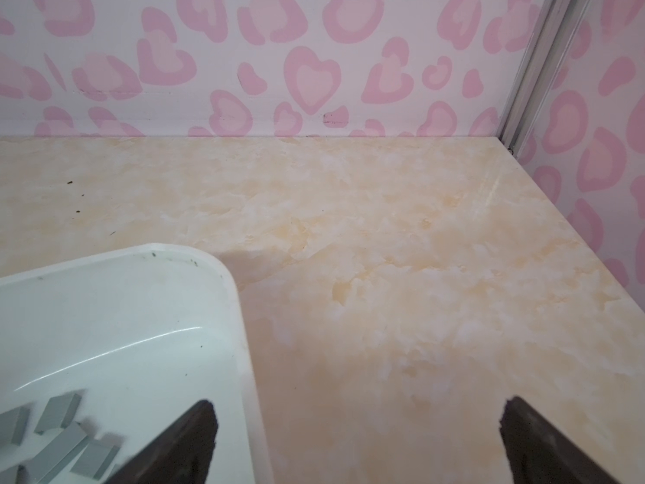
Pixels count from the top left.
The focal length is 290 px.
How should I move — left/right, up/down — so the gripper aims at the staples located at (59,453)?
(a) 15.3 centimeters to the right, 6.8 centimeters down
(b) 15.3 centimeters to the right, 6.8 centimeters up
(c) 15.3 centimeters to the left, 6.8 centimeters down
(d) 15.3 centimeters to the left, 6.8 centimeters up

c

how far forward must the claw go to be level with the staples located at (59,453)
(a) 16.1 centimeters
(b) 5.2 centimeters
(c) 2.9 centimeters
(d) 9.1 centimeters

c

